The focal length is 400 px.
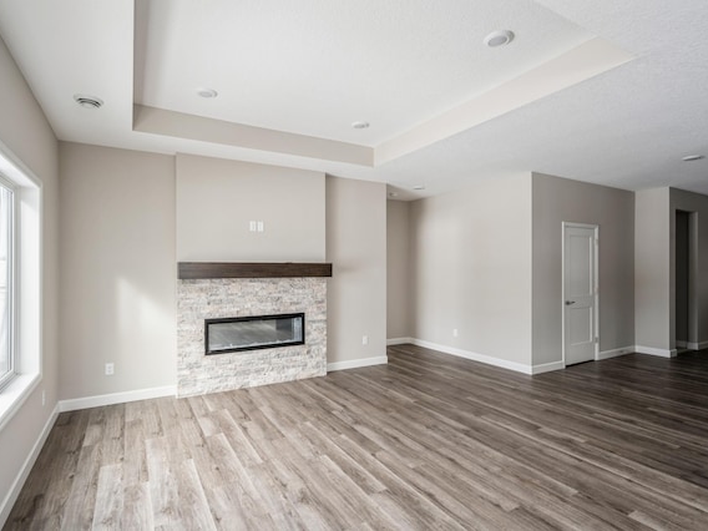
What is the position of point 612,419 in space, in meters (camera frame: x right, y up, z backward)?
(2.39, -1.43, -3.78)

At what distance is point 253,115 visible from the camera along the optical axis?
3.93 metres

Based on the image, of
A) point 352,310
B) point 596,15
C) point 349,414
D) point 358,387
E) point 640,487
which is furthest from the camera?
point 352,310

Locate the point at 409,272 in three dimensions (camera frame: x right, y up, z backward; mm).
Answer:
(1025, -128, -7479)

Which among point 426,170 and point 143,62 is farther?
point 426,170

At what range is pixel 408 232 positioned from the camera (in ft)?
24.6

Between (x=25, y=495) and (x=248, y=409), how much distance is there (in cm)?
182

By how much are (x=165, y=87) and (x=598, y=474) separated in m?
4.40

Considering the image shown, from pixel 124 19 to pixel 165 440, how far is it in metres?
2.99

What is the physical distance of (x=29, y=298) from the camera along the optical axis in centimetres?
303

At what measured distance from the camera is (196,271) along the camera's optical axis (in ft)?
14.0

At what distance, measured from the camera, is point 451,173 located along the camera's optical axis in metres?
5.39

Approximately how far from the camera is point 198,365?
438 cm

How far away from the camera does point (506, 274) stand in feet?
18.6

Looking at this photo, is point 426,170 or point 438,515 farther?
point 426,170

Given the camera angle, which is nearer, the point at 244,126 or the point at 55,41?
the point at 55,41

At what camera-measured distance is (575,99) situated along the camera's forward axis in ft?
10.0

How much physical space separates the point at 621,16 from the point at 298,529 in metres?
3.18

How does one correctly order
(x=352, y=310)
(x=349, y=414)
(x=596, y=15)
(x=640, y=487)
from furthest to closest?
(x=352, y=310) > (x=349, y=414) > (x=640, y=487) > (x=596, y=15)

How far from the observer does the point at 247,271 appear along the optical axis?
15.0ft

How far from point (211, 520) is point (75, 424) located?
2.18 m

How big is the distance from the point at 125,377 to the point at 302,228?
2.61 metres

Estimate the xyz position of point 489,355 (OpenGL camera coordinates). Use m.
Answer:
(1.97, -1.32, -5.91)
